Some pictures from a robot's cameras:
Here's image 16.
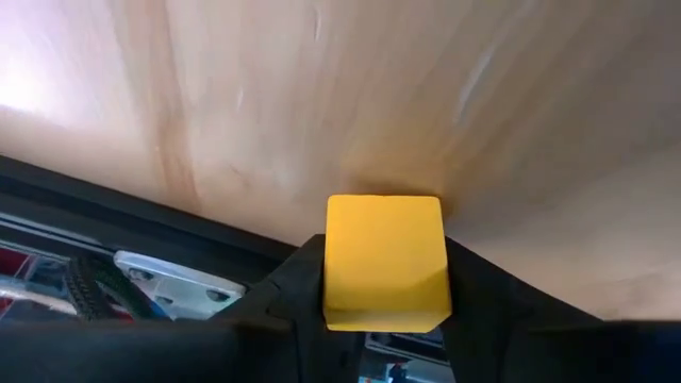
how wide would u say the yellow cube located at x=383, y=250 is about 1.2 inches
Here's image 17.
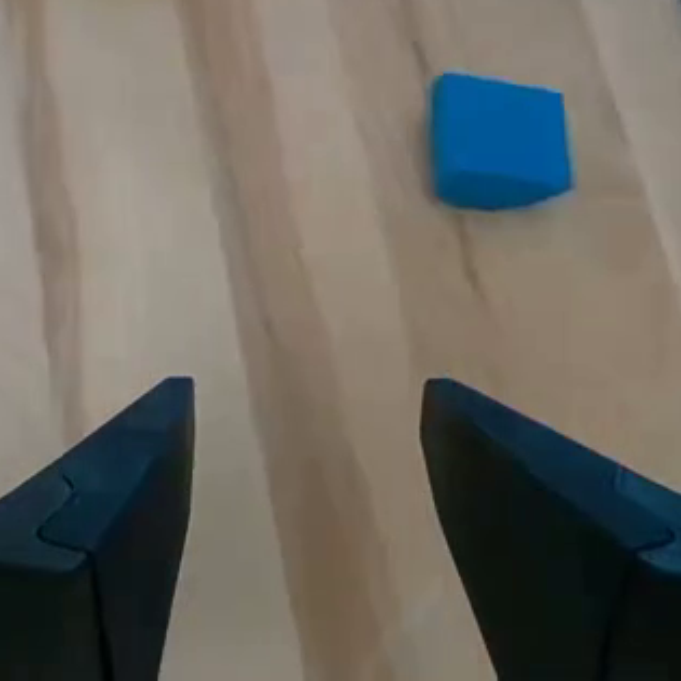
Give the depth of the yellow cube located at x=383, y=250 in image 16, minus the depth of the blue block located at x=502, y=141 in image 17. -4.1 inches
